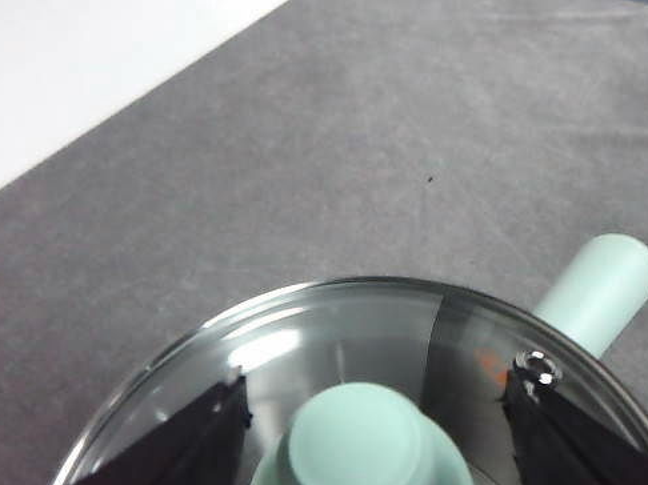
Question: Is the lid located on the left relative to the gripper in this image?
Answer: No.

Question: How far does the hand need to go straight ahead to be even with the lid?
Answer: 6.8 cm.

